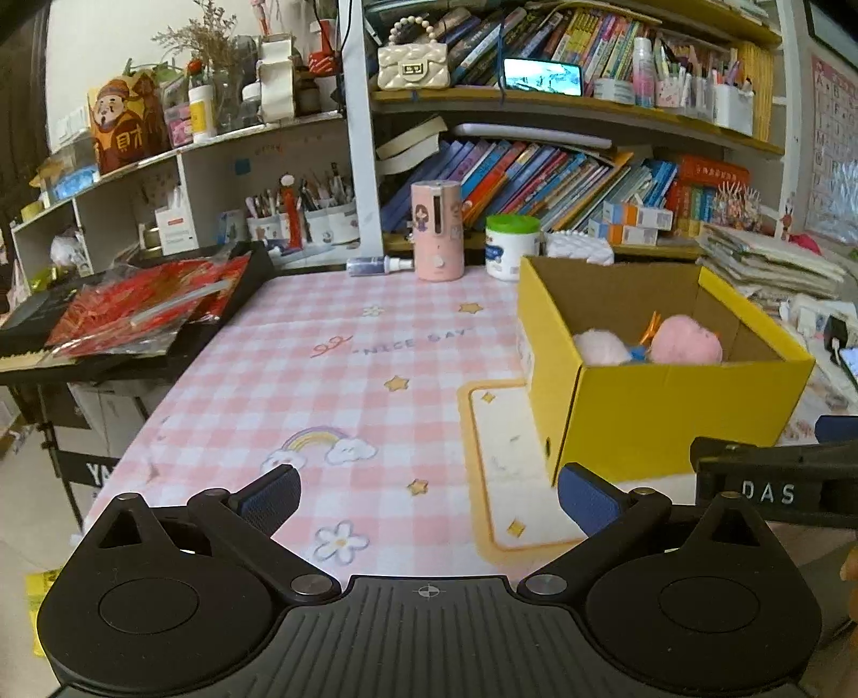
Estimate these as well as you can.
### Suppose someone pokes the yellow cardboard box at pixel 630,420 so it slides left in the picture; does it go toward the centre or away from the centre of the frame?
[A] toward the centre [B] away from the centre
[A] toward the centre

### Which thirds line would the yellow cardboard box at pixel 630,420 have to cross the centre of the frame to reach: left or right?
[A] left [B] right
[A] left

